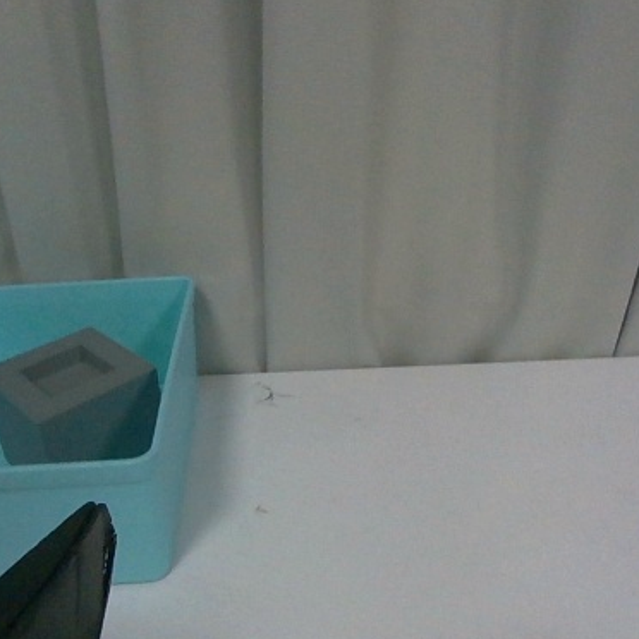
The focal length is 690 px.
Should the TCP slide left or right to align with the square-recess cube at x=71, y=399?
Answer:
From what I can see, left.
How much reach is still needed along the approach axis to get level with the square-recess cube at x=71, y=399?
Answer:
Looks like 0.293 metres.
